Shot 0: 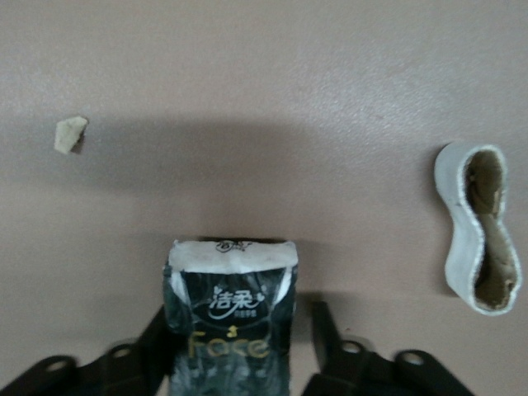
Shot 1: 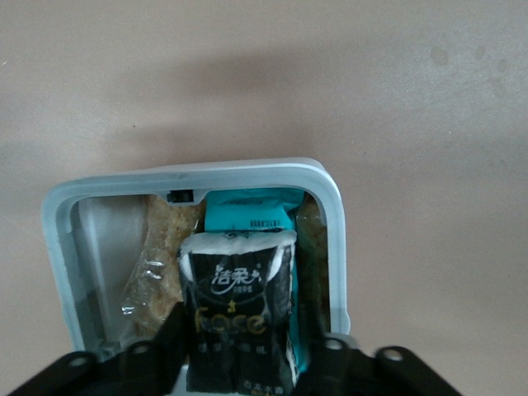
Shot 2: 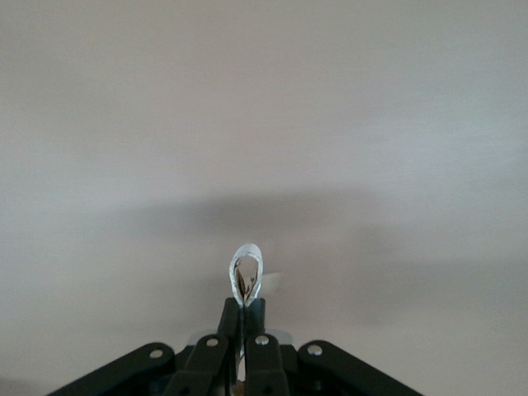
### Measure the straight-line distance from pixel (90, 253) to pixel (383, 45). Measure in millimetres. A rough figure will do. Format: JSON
{"estimate_mm": 298}

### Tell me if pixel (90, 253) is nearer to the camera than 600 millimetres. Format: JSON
{"estimate": true}

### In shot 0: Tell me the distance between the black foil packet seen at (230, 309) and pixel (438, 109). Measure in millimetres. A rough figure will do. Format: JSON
{"estimate_mm": 115}

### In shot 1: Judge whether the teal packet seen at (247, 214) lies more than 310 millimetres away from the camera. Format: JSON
{"estimate": false}

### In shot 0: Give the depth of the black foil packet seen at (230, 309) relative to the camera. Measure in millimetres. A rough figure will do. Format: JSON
{"estimate_mm": 108}

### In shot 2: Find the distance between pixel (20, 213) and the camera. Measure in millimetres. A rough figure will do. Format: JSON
{"estimate_mm": 301}

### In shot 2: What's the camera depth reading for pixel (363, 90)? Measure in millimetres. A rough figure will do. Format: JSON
{"estimate_mm": 233}

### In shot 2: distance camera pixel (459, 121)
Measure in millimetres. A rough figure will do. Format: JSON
{"estimate_mm": 220}

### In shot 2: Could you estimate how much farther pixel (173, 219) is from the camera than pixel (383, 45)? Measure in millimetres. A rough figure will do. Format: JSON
{"estimate_mm": 41}

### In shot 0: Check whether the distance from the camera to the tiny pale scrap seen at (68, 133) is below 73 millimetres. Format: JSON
{"estimate": false}

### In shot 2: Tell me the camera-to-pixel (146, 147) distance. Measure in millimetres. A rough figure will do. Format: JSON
{"estimate_mm": 271}

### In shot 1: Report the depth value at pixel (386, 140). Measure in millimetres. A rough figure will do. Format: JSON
{"estimate_mm": 243}

